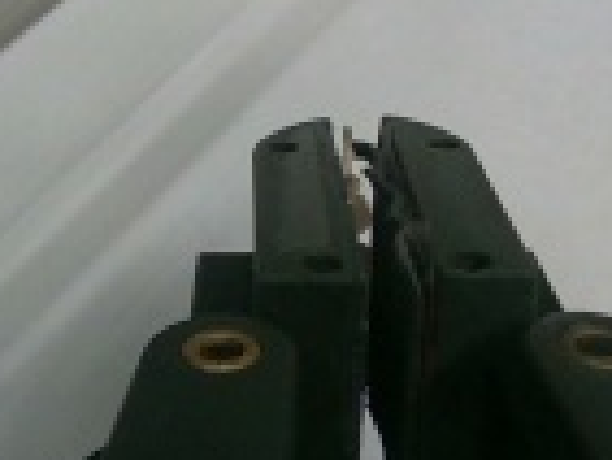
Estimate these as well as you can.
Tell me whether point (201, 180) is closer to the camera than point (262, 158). no
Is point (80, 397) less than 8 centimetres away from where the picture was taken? no
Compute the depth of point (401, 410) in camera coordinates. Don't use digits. eight centimetres
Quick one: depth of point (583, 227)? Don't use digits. sixteen centimetres
